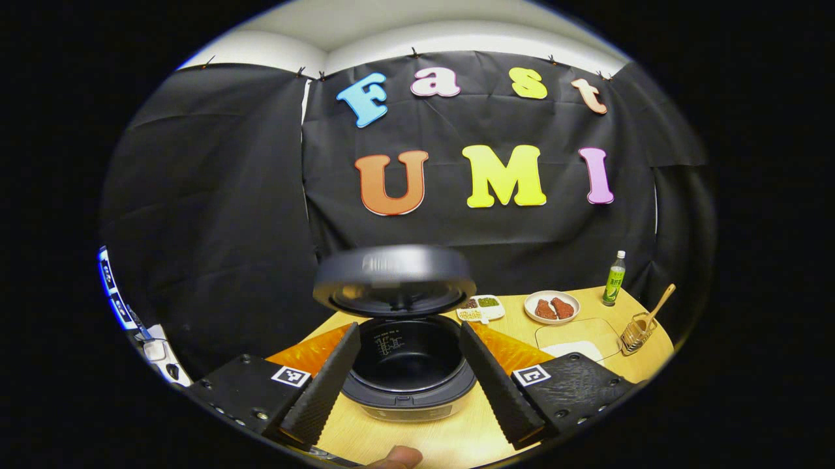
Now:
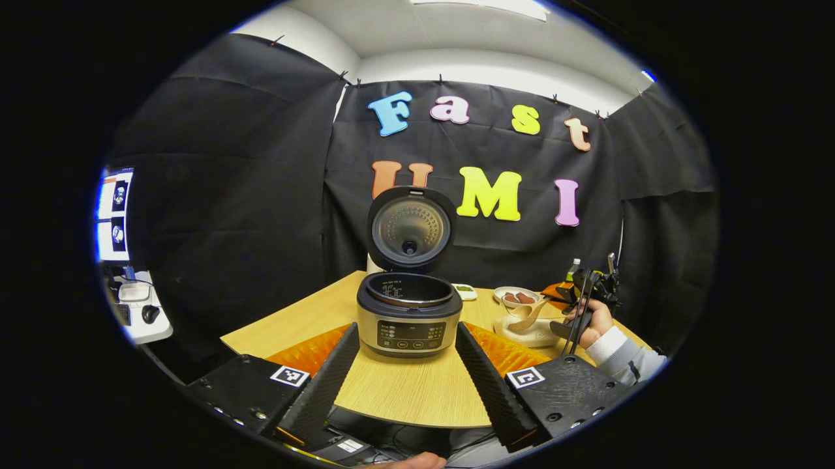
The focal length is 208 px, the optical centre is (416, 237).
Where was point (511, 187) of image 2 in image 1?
[529, 163]
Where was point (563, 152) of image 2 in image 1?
[580, 116]
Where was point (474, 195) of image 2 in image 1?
[486, 180]
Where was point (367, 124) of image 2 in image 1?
[340, 117]
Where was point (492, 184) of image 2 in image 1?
[505, 162]
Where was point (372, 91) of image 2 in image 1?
[338, 81]
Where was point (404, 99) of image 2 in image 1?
[377, 81]
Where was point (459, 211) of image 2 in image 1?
[470, 202]
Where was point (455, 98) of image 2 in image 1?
[437, 69]
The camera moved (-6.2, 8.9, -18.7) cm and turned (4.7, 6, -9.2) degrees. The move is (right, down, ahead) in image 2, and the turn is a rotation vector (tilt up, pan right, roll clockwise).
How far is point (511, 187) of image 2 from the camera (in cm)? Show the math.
Same point in image 1: (529, 163)
Lens distortion: too large to triangulate
Depth ≈ 97.4 cm
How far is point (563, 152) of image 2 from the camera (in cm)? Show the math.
Same point in image 1: (580, 116)
Lens distortion: too large to triangulate
Depth ≈ 87.1 cm
